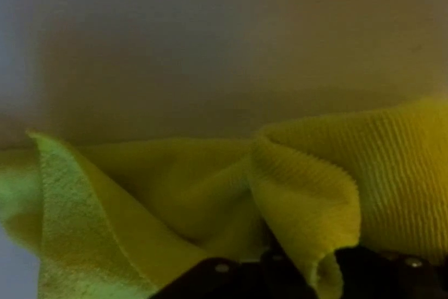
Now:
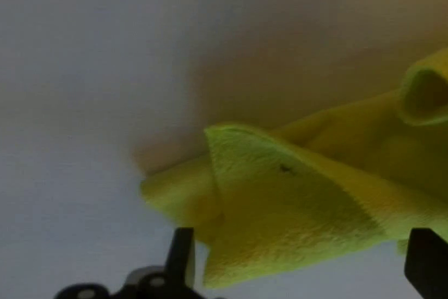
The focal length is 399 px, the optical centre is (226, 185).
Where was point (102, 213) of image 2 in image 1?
out of view
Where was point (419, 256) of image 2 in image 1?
on the gripper
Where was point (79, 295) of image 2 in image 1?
on the gripper
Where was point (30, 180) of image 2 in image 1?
out of view
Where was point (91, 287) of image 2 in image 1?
on the gripper
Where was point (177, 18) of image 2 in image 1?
out of view
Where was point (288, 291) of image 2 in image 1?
out of view
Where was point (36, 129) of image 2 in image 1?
out of view
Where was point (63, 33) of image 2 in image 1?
out of view
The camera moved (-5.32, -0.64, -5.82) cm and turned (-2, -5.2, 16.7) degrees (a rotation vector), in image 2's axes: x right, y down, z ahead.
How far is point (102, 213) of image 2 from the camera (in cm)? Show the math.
In image 1: out of view, so can't triangulate
Estimated depth: about 30.5 cm
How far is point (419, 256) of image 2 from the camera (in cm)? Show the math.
In image 1: it moves with the camera, so can't triangulate
Estimated depth: about 15.0 cm
